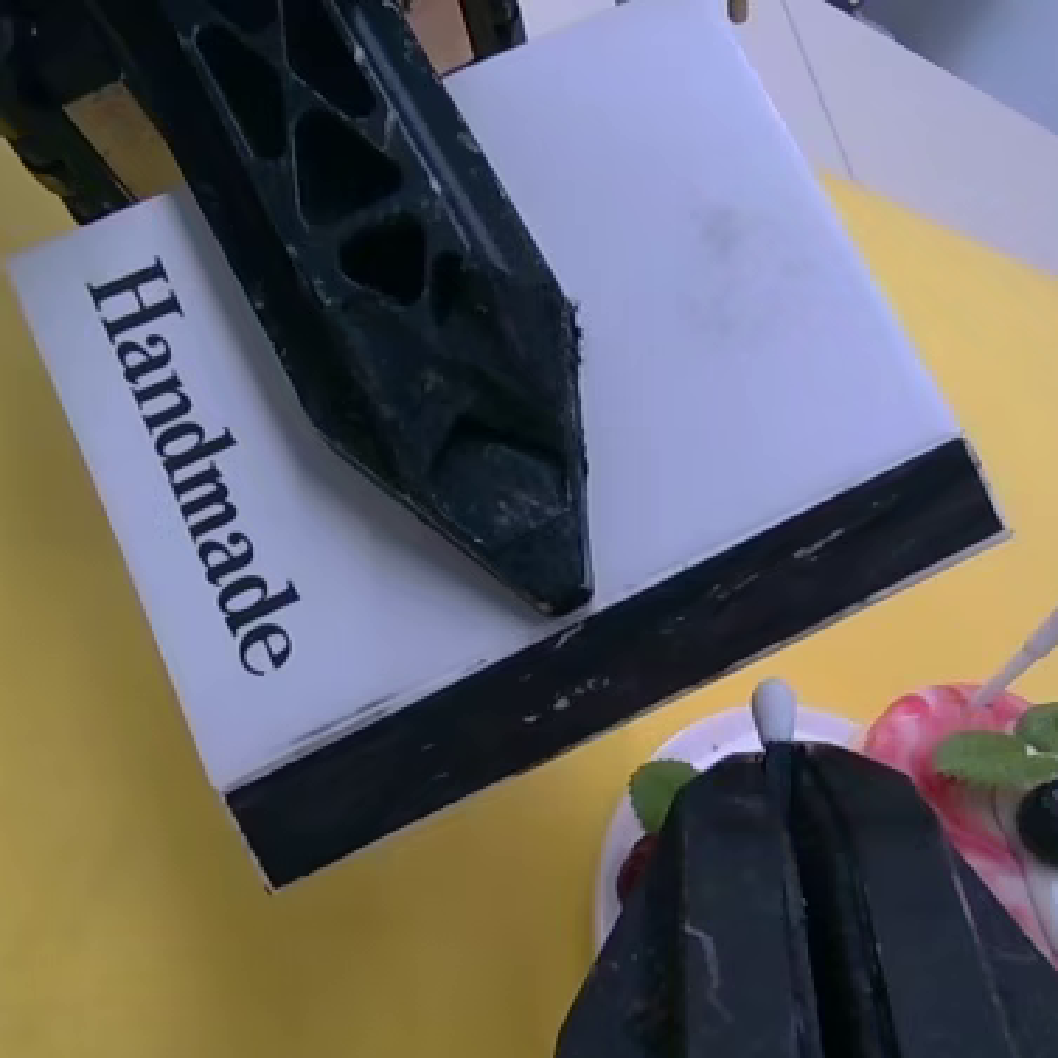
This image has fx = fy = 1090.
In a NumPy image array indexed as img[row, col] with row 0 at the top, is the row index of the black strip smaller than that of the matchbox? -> no
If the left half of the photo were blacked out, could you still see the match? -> yes
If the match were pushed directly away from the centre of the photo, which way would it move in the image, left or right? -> right
